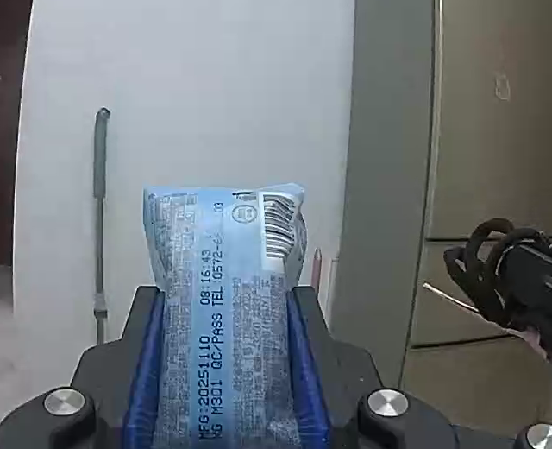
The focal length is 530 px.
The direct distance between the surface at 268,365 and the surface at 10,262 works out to 4.126 m.
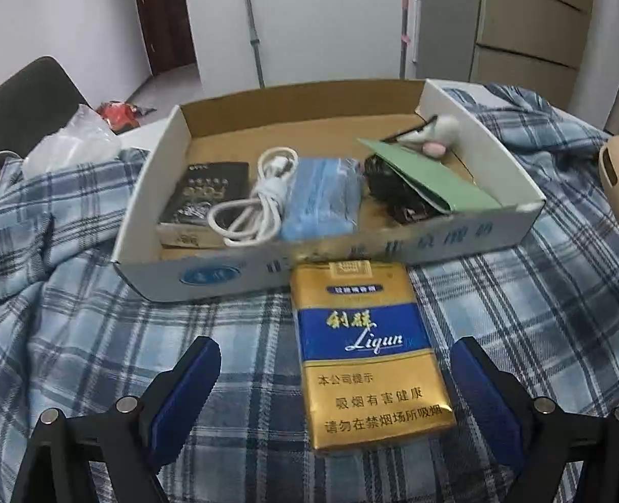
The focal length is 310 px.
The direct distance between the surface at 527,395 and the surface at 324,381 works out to 0.069 m.
